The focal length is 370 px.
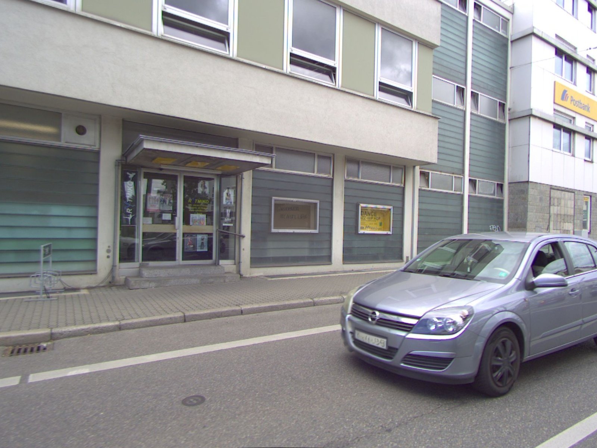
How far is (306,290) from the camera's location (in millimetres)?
8100

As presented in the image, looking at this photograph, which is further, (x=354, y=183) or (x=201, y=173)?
(x=354, y=183)

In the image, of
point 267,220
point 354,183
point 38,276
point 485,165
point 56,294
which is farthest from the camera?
point 485,165

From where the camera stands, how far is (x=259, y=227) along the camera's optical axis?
34.1 ft

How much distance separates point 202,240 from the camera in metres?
9.70

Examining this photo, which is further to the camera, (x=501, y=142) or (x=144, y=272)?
(x=501, y=142)

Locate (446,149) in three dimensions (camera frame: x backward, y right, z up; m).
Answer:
(-15.48, 6.10, 2.95)

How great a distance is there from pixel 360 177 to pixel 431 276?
8.48 metres

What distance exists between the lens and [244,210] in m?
10.1

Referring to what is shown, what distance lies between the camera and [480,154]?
16.8 m

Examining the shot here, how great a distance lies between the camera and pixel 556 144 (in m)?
19.1

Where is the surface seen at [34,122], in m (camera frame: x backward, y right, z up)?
(-8.64, -6.40, 2.36)

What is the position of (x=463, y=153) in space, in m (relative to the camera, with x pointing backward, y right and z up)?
(-15.89, 6.97, 2.88)

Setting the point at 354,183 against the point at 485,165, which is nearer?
the point at 354,183

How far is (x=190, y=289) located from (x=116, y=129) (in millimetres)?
3908

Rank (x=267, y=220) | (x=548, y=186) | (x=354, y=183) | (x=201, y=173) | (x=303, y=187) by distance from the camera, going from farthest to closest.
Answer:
(x=548, y=186), (x=354, y=183), (x=303, y=187), (x=267, y=220), (x=201, y=173)

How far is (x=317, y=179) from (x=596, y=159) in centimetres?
1932

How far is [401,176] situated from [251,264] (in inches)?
269

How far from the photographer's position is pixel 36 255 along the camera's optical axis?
7437 millimetres

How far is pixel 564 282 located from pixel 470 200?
13.2 meters

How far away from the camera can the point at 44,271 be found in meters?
7.06

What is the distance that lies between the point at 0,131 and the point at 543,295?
934 cm

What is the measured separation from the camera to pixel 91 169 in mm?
7986
